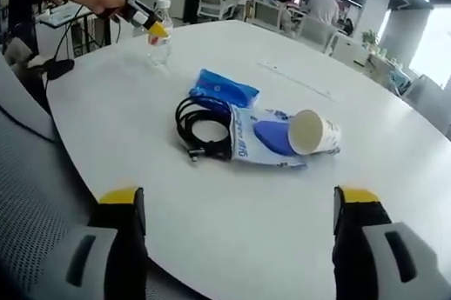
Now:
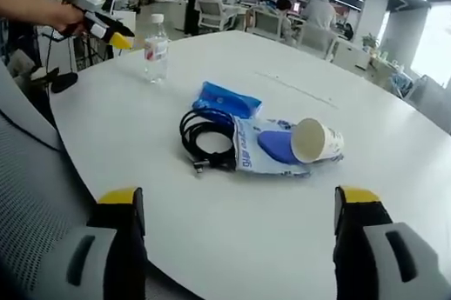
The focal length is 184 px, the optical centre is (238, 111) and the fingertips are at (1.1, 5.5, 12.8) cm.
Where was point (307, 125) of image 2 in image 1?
[305, 117]
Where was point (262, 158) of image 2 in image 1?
[258, 148]
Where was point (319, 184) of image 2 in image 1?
[316, 177]
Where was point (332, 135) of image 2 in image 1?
[330, 127]
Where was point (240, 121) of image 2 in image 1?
[237, 110]
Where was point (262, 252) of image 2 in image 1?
[257, 246]
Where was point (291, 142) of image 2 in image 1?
[288, 133]
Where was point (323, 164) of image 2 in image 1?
[320, 157]
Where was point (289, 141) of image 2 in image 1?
[286, 132]
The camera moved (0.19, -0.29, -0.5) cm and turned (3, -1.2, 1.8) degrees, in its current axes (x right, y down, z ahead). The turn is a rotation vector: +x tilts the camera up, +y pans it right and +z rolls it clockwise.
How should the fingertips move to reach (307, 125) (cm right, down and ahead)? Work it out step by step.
Match in image 1: (305, 117)
Lens distortion: small
With the camera's turn undone = (305, 117) rotated by (-3, 1.2, -1.8) degrees = (310, 125)
Shift in x = 310 − 307 = 3 px, too small to triangulate
Depth ≈ 28.2 cm
Right of the camera ≈ 11.3 cm
Down from the camera ≈ 2.4 cm
From the fingertips = (right, down, depth) − fingertips = (11.3, 2.4, 28.2) − (1.1, 5.5, 12.8) = (10.2, -3.1, 15.4) cm
Would closing now pinch that exact spot? no
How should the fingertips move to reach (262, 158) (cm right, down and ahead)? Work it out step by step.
Match in image 1: (258, 148)
Lens distortion: small
With the camera's turn undone = (258, 148) rotated by (-3, 1.2, -1.8) degrees = (263, 158)
Shift in x = 263 − 262 = 1 px, too small to triangulate
Depth ≈ 28.2 cm
Right of the camera ≈ 3.8 cm
Down from the camera ≈ 7.5 cm
From the fingertips = (right, down, depth) − fingertips = (3.8, 7.5, 28.2) − (1.1, 5.5, 12.8) = (2.7, 2.0, 15.4) cm
Would closing now pinch that exact spot? no
